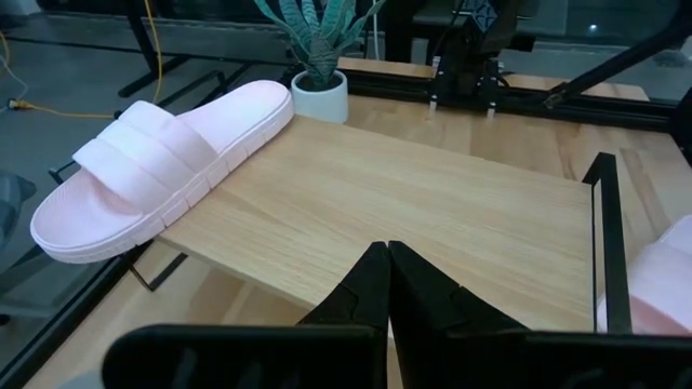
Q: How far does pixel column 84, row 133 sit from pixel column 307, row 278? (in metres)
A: 2.8
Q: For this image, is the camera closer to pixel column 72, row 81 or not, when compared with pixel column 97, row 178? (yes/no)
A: no
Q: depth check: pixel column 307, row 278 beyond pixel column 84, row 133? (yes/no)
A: no
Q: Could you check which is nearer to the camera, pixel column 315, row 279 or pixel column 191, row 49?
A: pixel column 315, row 279
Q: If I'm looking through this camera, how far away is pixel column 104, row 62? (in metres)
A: 3.3
